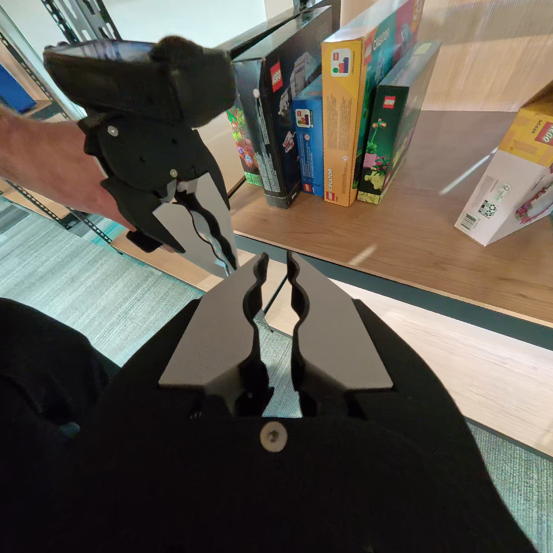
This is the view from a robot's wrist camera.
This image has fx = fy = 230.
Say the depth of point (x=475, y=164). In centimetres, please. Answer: It's 50.7 centimetres away.
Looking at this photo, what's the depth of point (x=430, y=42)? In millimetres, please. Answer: Point (x=430, y=42) sits about 400 millimetres away.
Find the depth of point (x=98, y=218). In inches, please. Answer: Its depth is about 74.3 inches.
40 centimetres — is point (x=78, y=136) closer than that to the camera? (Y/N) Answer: Y
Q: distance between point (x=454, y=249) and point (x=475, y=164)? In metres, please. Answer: Straight line: 0.262 metres.
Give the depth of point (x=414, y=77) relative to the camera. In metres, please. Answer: I'd estimate 0.336 metres.
